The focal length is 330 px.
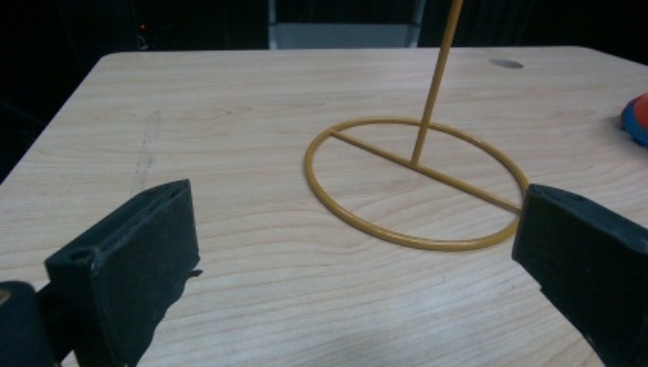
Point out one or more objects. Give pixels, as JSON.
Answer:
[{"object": "yellow wire stand", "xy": [416, 184]}]

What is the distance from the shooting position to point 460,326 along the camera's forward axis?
14.4cm

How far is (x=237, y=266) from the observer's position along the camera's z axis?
16.4cm

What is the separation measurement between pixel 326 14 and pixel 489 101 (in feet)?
5.327

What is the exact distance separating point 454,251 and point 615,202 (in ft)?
0.458

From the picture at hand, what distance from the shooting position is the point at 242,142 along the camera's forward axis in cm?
26.1

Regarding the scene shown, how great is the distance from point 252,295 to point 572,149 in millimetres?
295

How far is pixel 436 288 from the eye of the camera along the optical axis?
16.0 centimetres

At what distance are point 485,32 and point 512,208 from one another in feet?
8.073

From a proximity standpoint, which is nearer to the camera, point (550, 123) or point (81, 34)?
point (550, 123)

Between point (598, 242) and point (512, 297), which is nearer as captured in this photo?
point (598, 242)

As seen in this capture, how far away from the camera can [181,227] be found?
0.082 m

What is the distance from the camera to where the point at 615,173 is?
25.8 cm

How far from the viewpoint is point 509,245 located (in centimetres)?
18.6

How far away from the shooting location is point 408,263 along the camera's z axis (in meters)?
0.171

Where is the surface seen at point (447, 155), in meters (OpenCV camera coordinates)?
(0.099, -0.022, 0.263)

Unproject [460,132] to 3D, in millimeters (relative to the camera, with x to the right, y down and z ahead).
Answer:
(121, -44, 289)

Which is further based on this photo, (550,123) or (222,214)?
(550,123)
